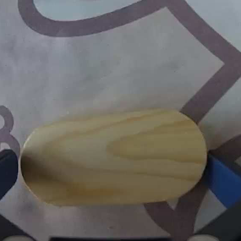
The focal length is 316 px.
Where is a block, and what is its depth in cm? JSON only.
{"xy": [113, 161], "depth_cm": 12.2}
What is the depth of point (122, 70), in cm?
17.6
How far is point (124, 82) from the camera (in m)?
0.17
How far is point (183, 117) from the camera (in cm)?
12.6
